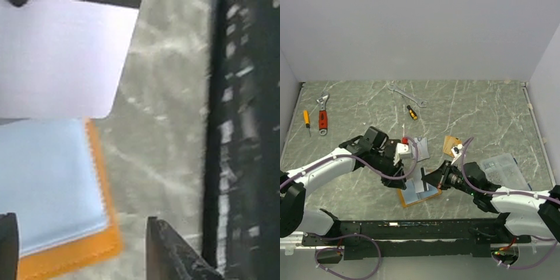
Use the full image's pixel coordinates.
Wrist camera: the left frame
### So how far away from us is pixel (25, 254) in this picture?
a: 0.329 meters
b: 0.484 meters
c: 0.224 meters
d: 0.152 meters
c

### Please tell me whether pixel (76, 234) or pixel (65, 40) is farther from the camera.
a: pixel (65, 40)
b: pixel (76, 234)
b

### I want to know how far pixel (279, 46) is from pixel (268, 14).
0.017 meters

